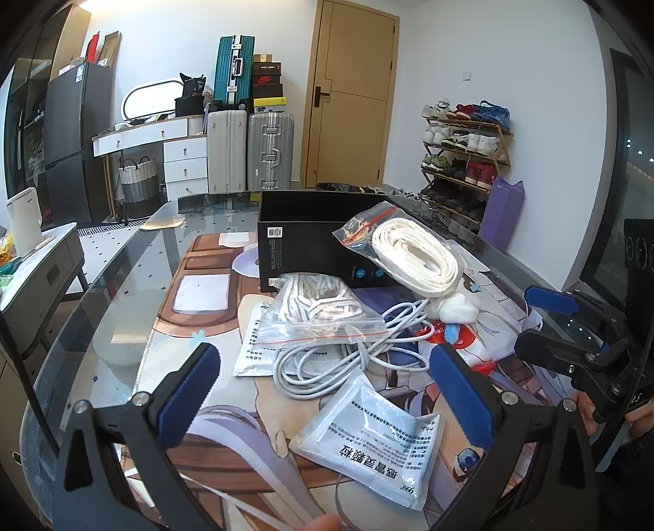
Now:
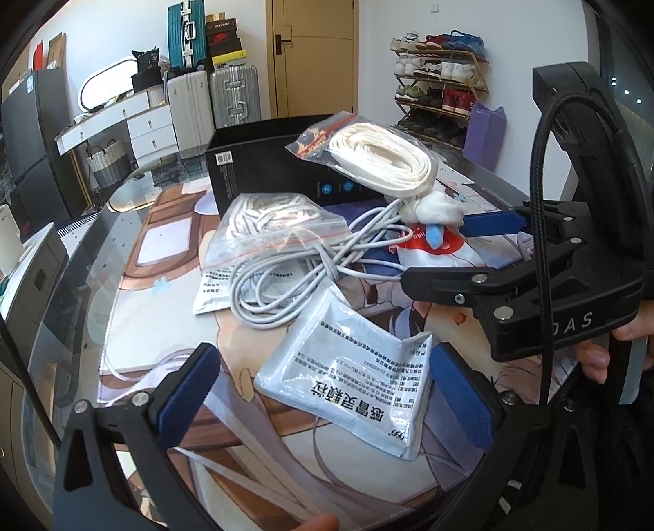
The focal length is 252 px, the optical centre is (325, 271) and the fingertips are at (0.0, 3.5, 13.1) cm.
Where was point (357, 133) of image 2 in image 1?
[397, 229]
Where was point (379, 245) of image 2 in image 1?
[406, 341]
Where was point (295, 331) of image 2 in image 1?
[329, 406]
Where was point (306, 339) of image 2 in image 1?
[338, 413]
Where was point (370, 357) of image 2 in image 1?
[389, 430]
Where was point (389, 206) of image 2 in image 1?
[418, 305]
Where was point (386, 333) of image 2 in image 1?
[403, 412]
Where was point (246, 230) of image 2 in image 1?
[298, 316]
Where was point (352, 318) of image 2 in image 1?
[377, 399]
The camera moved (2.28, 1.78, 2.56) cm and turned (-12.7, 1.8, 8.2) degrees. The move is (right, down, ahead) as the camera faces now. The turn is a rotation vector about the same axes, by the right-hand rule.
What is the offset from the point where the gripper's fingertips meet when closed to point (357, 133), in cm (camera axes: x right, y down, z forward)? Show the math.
Same point in image 1: (397, 229)
Lens distortion: too large to triangulate
Depth: about 17.5 cm
Right of the camera: about 2.5 cm
Down from the camera: about -10.8 cm
Offset = (right, down, depth) - fingertips = (2.5, -10.8, 17.5) - (0.0, 3.5, 13.1) = (2.5, -14.3, 4.4) cm
Between the fingers? no
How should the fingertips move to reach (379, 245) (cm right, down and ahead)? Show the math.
Same point in image 1: (406, 341)
Lens distortion: too large to triangulate
Depth: about 14.1 cm
Right of the camera = (x - centre x) * depth / focal length = (379 - 325) * 14.1 / 252 = 3.0 cm
Down from the camera = (y - centre y) * depth / focal length = (245 - 271) * 14.1 / 252 = -1.5 cm
Offset = (right, down, depth) - fingertips = (3.0, -1.5, 14.1) - (0.0, 3.5, 13.1) = (3.0, -5.0, 1.0) cm
Between the fingers? no
